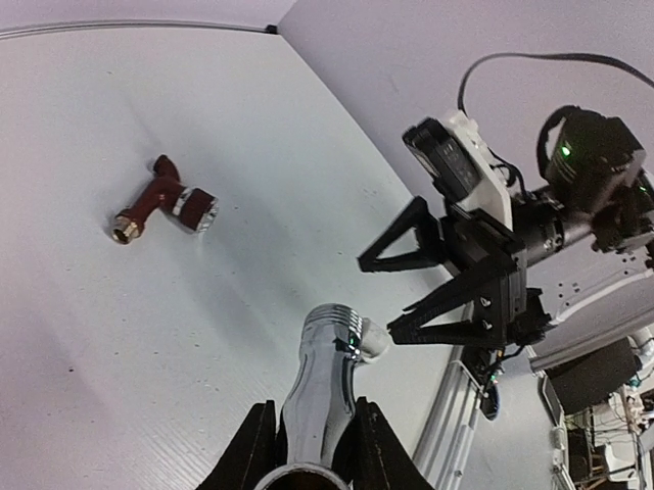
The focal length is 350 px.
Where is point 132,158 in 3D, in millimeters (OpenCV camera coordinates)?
(-189, -82, 314)

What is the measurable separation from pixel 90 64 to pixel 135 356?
34.3 centimetres

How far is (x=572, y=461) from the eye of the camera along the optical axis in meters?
1.102

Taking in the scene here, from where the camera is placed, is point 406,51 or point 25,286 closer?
point 25,286

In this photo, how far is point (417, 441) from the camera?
1.261ft

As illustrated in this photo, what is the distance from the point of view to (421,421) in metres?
0.406

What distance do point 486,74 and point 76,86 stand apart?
2.185ft

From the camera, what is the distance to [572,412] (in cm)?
118.0

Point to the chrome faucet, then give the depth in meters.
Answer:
(326, 357), 0.094 meters

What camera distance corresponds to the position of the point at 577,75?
470 millimetres

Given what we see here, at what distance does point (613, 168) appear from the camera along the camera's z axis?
0.161m

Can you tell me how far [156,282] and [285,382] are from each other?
0.151 metres

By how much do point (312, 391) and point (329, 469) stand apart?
0.023 m

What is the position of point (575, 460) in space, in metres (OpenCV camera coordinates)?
(1.219, 1.051, 1.094)

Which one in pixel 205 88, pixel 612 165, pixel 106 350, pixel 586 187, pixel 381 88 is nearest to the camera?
pixel 612 165

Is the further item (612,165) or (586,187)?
(586,187)

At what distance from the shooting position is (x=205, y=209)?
304 millimetres

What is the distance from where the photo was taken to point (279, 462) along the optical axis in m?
0.066
